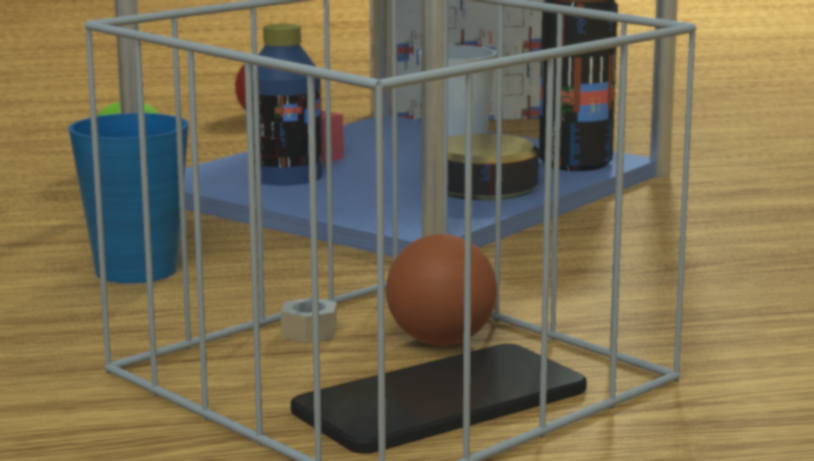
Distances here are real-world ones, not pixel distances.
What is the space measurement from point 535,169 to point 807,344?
332mm

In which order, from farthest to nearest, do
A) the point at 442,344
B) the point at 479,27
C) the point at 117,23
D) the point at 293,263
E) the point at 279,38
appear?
the point at 479,27
the point at 279,38
the point at 293,263
the point at 442,344
the point at 117,23

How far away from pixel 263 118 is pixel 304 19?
94.5 cm

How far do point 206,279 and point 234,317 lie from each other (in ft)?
0.273

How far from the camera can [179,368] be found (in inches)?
36.48

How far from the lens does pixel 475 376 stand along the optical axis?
2.923 feet

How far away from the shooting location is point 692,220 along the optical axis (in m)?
1.222

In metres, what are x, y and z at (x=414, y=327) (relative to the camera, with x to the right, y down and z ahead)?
(0.004, 0.057, 0.938)

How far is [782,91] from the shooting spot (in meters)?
1.696

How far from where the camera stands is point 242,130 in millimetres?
1527

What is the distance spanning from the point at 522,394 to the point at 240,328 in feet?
0.663

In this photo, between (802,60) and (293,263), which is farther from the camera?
(802,60)

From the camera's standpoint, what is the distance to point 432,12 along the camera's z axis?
3.461ft

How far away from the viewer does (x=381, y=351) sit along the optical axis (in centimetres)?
73.5

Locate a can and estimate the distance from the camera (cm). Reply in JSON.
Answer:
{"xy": [484, 166], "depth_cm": 121.3}

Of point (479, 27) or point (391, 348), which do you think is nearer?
point (391, 348)

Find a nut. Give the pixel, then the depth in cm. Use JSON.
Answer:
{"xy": [301, 320], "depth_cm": 96.2}

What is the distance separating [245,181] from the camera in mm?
1285

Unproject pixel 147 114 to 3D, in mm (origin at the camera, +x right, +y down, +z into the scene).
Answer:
(-180, -80, 1110)
